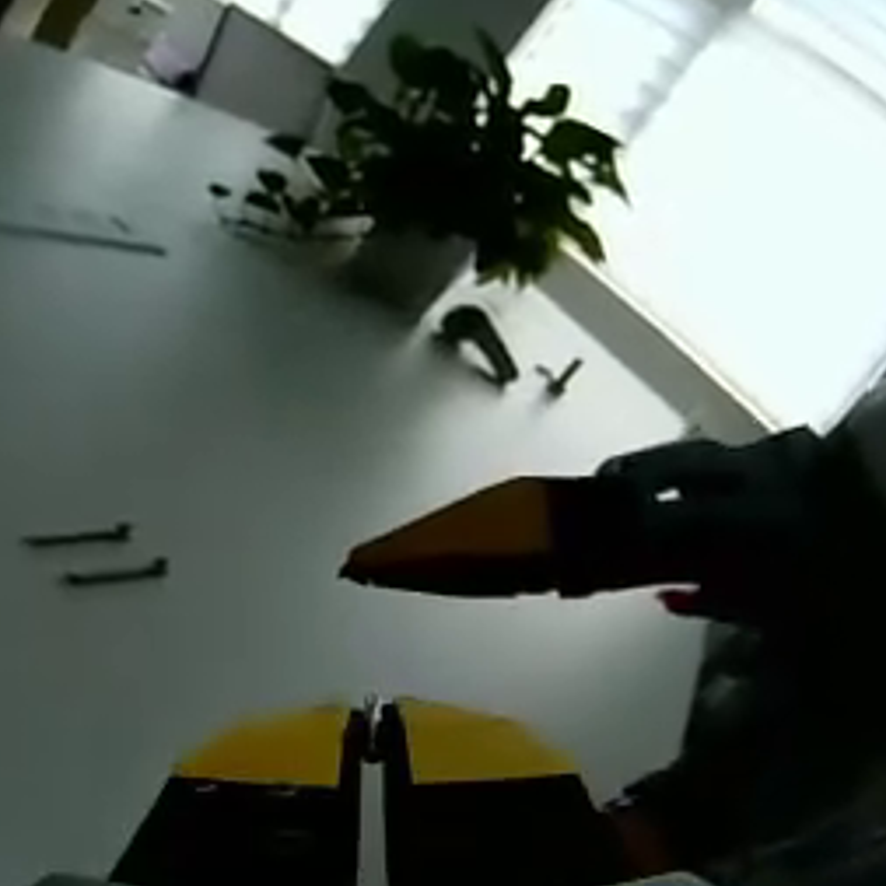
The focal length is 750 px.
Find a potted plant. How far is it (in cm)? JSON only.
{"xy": [460, 173], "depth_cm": 87.8}
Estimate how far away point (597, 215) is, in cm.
251.2
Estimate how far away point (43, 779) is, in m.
0.201
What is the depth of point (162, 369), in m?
0.464
